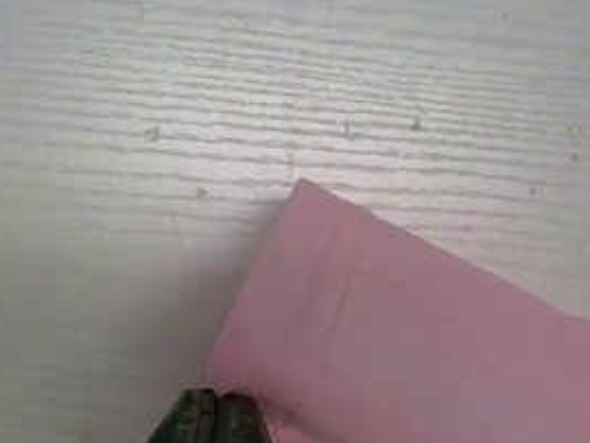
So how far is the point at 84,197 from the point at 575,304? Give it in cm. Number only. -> 13.3
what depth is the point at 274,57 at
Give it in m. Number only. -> 0.225
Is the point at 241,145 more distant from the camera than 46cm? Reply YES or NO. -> NO
